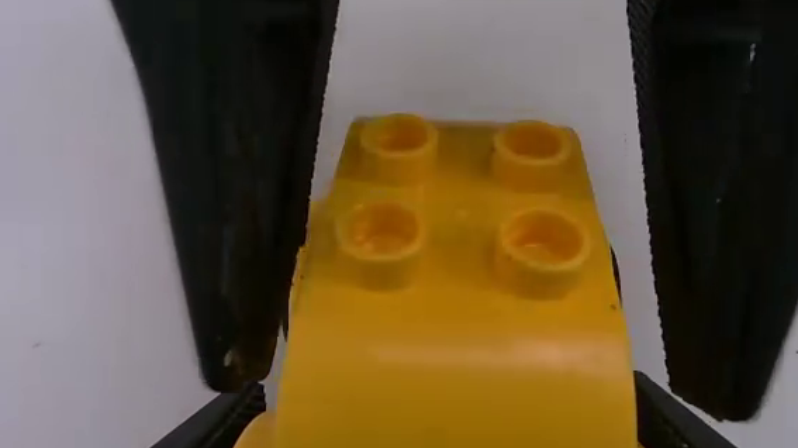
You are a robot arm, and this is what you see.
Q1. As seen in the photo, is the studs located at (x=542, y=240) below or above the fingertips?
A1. The studs located at (x=542, y=240) appears above the fingertips in the photo.

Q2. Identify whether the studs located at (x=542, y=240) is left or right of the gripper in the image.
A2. The answer is right.

